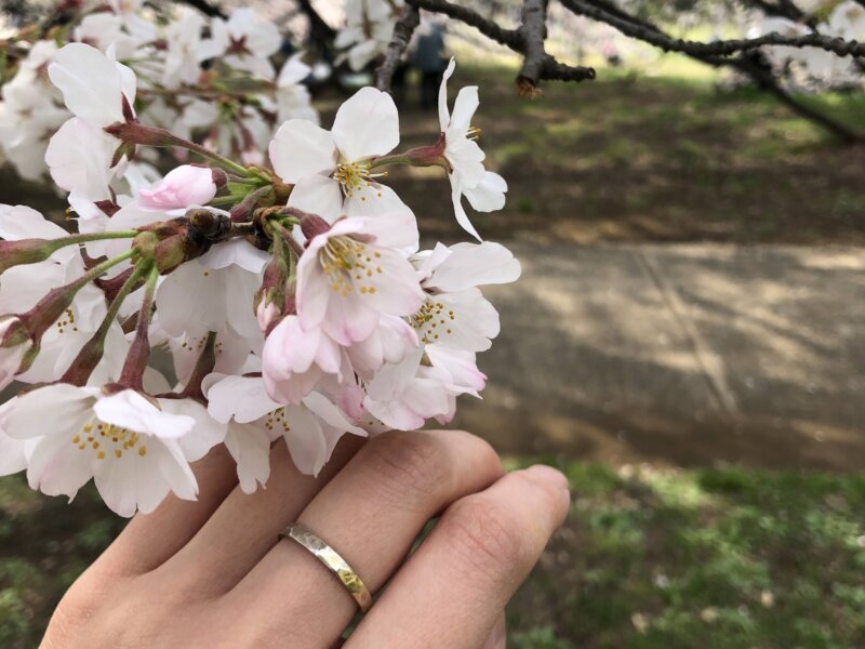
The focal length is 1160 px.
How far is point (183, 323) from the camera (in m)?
0.196
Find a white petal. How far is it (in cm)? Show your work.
Position in the image: (142, 415)
Edges: (95, 404), (191, 428)
Apparent span = sqrt((191 - 95)**2 + (428 - 404)**2) = 99 px
Physical span ~ 1.6 cm
Distance = focal length * physical span / apparent span = 1160 * 1.6 / 99 = 18.7 cm
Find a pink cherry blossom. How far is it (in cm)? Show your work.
Position in the image: (358, 276)
Edges: (307, 329), (413, 215)
Apparent span = sqrt((413 - 307)**2 + (329 - 215)**2) = 156 px
Physical span ~ 2.4 cm
Distance = focal length * physical span / apparent span = 1160 * 2.4 / 156 = 17.8 cm
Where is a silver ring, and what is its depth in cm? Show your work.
Position in the image: (331, 563)
Edges: (290, 525), (371, 601)
Apparent span = sqrt((371 - 290)**2 + (601 - 525)**2) = 111 px
Physical span ~ 2.3 cm
Distance = focal length * physical span / apparent span = 1160 * 2.3 / 111 = 24.0 cm
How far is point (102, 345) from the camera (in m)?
0.190
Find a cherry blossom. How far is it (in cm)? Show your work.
Position in the image: (467, 156)
Edges: (448, 65), (478, 238)
Apparent span = sqrt((478 - 448)**2 + (238 - 65)**2) = 176 px
Physical span ~ 3.3 cm
Distance = focal length * physical span / apparent span = 1160 * 3.3 / 176 = 21.8 cm
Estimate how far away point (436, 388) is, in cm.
20.7
